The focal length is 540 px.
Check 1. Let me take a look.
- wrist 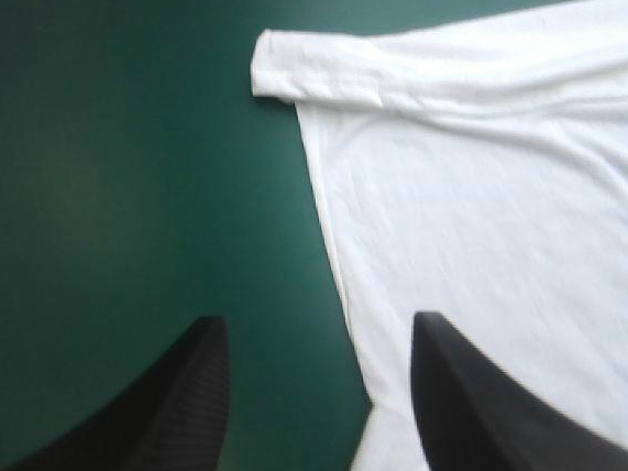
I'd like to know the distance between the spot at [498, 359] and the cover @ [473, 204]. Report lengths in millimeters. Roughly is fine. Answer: 106 mm
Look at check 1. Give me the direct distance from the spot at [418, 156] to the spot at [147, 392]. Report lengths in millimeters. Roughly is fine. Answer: 338 mm
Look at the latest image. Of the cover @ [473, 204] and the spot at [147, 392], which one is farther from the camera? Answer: the cover @ [473, 204]
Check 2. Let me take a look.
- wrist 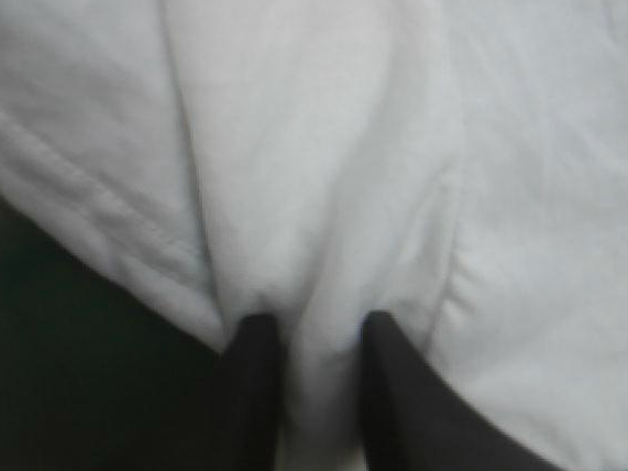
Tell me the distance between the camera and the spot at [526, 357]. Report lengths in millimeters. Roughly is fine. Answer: 127 mm
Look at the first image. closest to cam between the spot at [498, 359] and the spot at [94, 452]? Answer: the spot at [94, 452]
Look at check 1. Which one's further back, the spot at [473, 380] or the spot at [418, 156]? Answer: the spot at [418, 156]
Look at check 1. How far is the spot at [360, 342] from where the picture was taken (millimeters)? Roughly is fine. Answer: 372 mm
